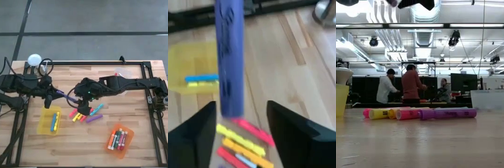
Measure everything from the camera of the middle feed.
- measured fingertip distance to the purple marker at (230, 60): 3.7cm
